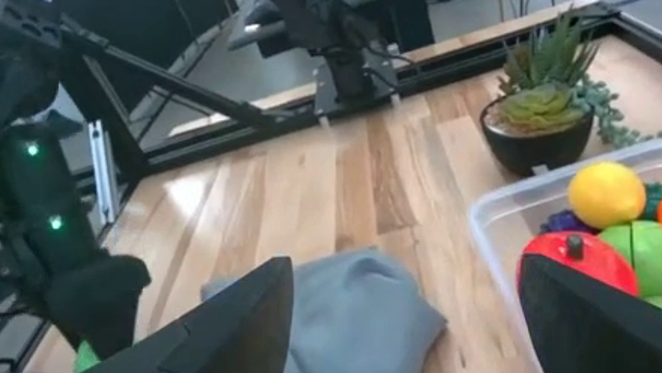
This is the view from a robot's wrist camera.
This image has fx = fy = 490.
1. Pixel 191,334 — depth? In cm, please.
7.0 cm
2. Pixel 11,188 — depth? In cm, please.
36.0 cm
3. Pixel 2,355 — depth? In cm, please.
50.8 cm
